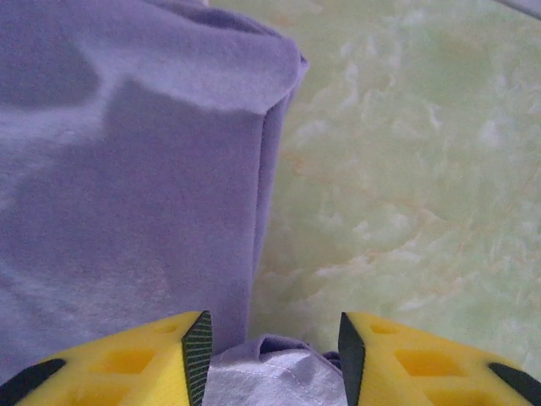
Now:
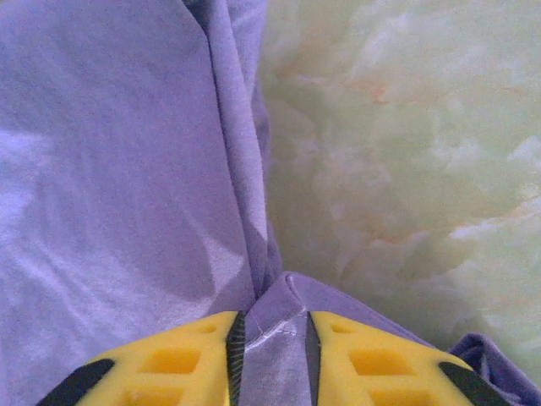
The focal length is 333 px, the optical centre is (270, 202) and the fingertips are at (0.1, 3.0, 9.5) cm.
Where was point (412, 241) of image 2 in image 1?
[293, 275]
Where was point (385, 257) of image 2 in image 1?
[273, 285]
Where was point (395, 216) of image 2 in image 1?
[285, 256]
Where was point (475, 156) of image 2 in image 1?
[338, 224]
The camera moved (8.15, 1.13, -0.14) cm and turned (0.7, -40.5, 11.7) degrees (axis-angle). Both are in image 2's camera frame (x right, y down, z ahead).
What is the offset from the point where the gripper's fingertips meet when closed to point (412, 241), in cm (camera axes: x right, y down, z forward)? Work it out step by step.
In image 1: (293, 275)
Lens distortion: small
Without the rotation = (293, 275) rotated by (-0.7, 40.5, -11.7) degrees = (621, 271)
Parallax in x = 621 - 412 = 209 px
Pixels from centre = 621 - 270 = 351 px
Depth = (focal length * move right - pixels from centre * move ahead) / parallax = (333 * 8.15 - 351 * (-0.14)) / 209 = (2713.95 - (-49.14)) / 209 = 2763.09 / 209 = 13.2 cm
Right of the camera = (x - centre x) * depth / focal length = (412 - 270) * 13.2 / 333 = 5.6 cm
Down from the camera = (y - centre y) * depth / focal length = (241 - 202) * 13.2 / 333 = 1.5 cm
Offset = (right, down, depth) - fingertips = (5.6, 1.5, 13.2) - (0.1, 3.0, 9.5) = (5.5, -1.5, 3.7) cm
Would the fingertips close on that exact spot? no
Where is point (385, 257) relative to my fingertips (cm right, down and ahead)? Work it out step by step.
In image 1: (273, 285)
Lens distortion: small
Without the rotation = (273, 285) rotated by (-0.7, 40.5, -11.7) degrees = (586, 286)
Parallax in x = 586 - 385 = 201 px
Pixels from centre = 586 - 270 = 316 px
Depth = (focal length * move right - pixels from centre * move ahead) / parallax = (333 * 8.15 - 316 * (-0.14)) / 201 = (2713.95 - (-44.24)) / 201 = 2758.19 / 201 = 13.7 cm
Right of the camera = (x - centre x) * depth / focal length = (385 - 270) * 13.7 / 333 = 4.7 cm
Down from the camera = (y - centre y) * depth / focal length = (257 - 202) * 13.7 / 333 = 2.3 cm
Offset = (right, down, depth) - fingertips = (4.7, 2.3, 13.7) - (0.1, 3.0, 9.5) = (4.6, -0.7, 4.2) cm
Would the fingertips close on that exact spot? no
